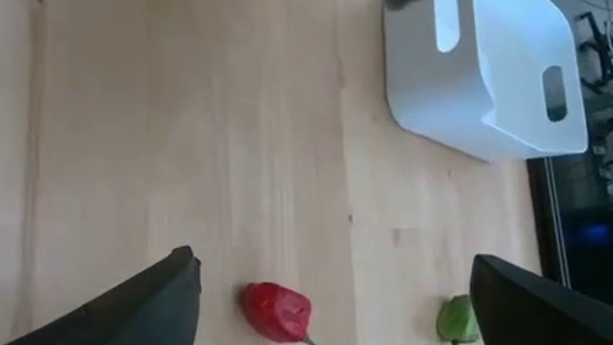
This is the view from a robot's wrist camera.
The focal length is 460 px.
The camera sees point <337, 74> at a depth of 33 centimeters.
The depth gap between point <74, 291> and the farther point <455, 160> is 23 centimeters.
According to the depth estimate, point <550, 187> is 51 centimeters from the camera.
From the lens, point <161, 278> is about 8 centimeters away.
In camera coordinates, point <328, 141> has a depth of 31 centimeters.
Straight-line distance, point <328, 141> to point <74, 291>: 18 centimeters.
